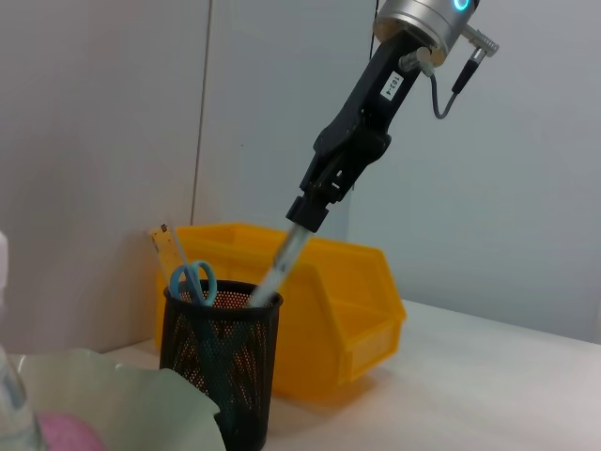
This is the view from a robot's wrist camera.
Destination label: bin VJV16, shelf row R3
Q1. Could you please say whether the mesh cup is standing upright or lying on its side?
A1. The mesh cup is standing upright.

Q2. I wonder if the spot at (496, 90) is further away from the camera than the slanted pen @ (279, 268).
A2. yes

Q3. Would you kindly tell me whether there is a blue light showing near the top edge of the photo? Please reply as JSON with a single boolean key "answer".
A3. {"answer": true}

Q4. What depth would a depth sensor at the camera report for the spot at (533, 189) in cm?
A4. 87.8 centimetres

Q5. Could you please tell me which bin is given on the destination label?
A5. The bin given on the label is VJV16.

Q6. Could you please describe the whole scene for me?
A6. A black robotic gripper reaches down from the upper right, holding a slim whitish object at the mouth of a black mesh cup that also contains light-blue-handled scissors. An orange-yellow plastic bin sits behind the cup on a white surface, with pale grey panels in the background. At the lower left there is a pale green object with a wavy edge and something pink beside it.

